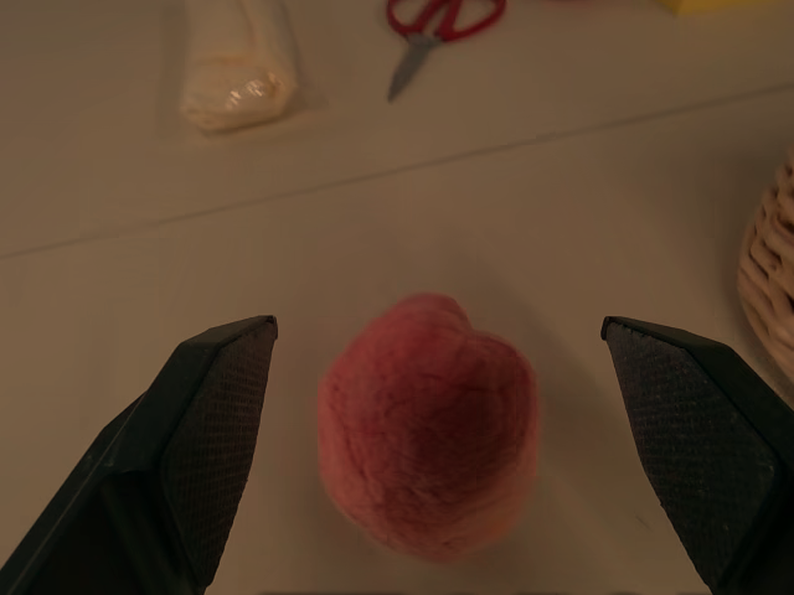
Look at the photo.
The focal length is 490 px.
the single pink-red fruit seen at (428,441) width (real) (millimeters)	58
